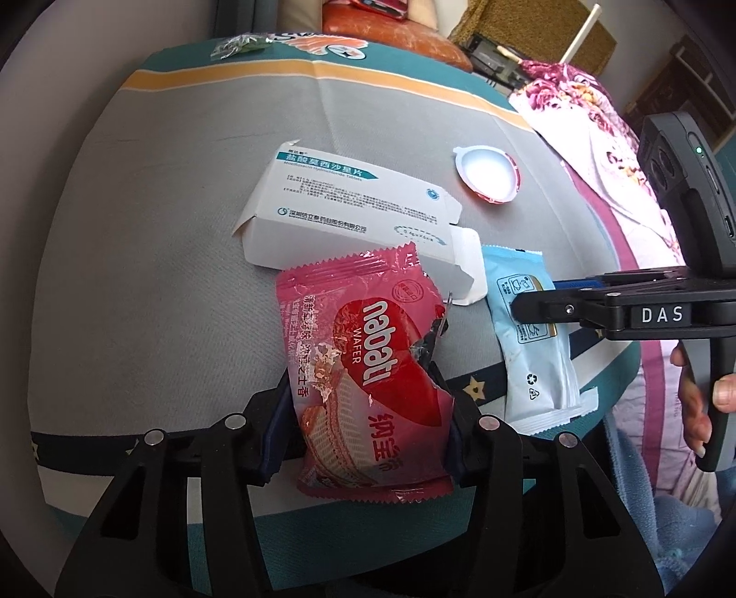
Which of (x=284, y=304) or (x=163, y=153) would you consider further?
(x=163, y=153)

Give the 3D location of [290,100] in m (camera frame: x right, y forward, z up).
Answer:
(-0.064, 0.205, 0.182)

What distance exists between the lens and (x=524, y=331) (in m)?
0.149

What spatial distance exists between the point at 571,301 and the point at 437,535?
0.484ft

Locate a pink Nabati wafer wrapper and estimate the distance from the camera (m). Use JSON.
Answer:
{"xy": [363, 368], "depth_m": 0.098}

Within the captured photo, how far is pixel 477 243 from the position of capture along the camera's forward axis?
172 mm

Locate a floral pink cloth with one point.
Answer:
(598, 120)

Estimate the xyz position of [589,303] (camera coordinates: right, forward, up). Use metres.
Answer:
(0.121, 0.113, -0.002)

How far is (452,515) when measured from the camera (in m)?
0.115

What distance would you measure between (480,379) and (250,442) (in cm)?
12.7

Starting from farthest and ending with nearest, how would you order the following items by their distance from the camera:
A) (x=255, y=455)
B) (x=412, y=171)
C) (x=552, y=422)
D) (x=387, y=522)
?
(x=412, y=171) > (x=552, y=422) > (x=387, y=522) > (x=255, y=455)

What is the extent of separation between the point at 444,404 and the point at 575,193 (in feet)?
1.330

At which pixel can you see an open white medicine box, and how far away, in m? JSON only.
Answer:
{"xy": [349, 215], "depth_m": 0.134}

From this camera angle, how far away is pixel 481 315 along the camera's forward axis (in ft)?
0.547

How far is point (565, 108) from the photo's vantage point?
48.7 cm

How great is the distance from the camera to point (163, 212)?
13.5 cm

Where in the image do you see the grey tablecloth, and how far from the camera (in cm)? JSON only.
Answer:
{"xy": [161, 285], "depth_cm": 12.1}

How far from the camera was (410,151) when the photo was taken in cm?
21.4

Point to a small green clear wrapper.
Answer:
[239,44]

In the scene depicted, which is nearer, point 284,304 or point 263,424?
point 263,424

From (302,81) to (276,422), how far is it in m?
0.302

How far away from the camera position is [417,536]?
10.7 centimetres
